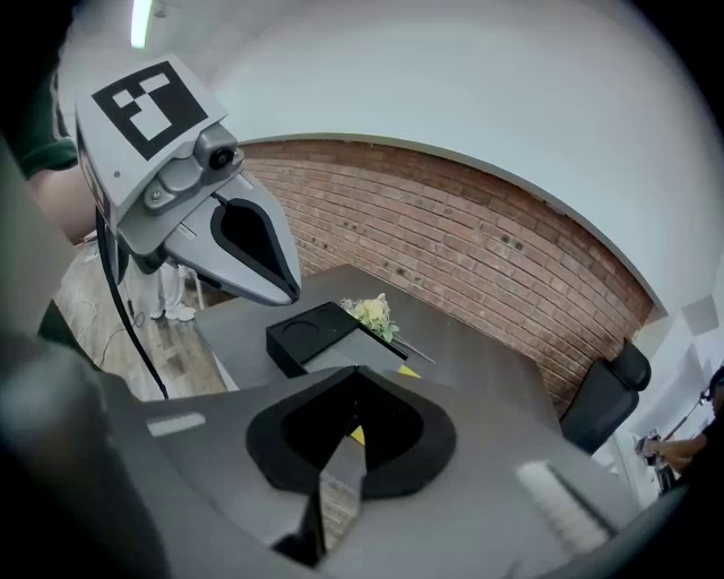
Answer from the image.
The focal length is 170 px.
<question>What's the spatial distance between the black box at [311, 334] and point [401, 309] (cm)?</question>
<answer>46.9 centimetres</answer>
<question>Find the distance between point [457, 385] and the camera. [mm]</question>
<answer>429 millimetres</answer>
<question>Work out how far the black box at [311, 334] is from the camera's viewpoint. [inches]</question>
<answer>14.1 inches</answer>
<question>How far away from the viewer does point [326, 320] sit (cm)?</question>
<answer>40.8 centimetres</answer>
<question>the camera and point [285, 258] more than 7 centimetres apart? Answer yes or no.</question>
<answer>yes</answer>
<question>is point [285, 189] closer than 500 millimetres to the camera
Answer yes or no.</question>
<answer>no</answer>
